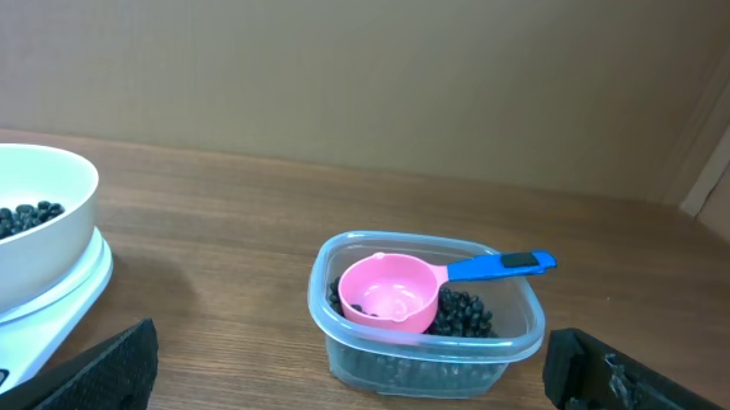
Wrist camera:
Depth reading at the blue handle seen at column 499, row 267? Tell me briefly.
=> It's about 30.4 cm away.
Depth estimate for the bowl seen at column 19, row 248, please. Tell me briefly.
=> 23.9 cm, roughly.
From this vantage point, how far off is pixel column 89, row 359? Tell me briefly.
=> Approximately 7.2 cm.
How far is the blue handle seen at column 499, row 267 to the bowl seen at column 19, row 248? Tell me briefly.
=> Estimated: 31.1 cm.
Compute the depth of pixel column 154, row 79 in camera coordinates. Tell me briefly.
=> Estimated at 56.8 cm.
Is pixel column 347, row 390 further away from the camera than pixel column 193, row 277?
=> No.
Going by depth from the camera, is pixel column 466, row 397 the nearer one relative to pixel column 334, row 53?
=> Yes.
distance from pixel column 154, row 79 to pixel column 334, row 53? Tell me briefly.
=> Around 25.7 cm.
